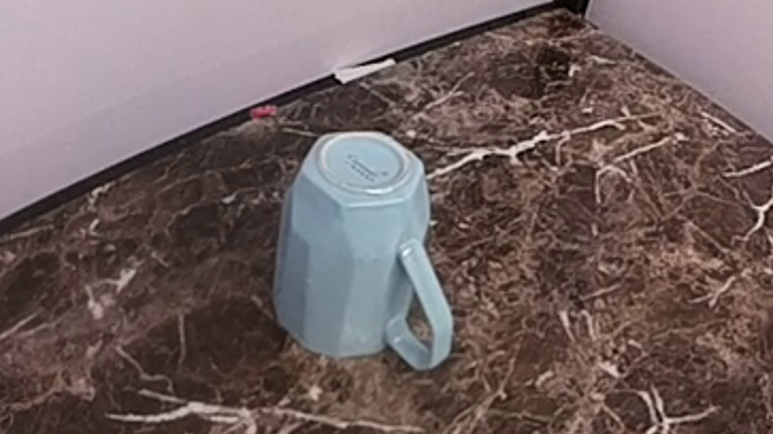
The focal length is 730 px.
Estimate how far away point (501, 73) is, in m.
0.638
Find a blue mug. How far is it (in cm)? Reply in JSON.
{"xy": [354, 266], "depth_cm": 36.3}
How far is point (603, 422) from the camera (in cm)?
41.2
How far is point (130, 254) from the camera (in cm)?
44.9
